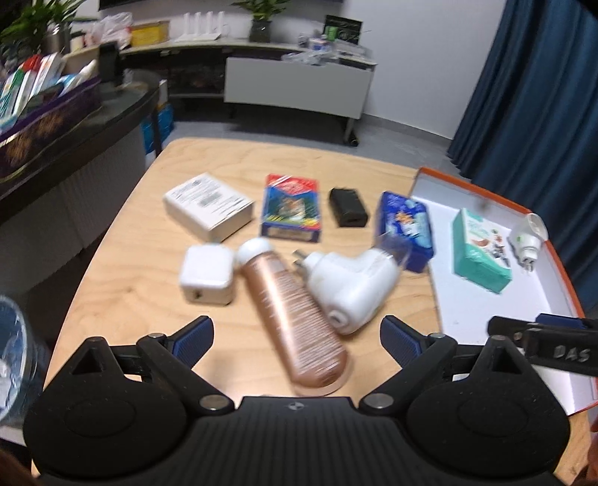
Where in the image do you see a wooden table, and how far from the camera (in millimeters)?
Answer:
<123, 284>, 207 millimetres
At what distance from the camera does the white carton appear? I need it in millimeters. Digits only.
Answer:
250
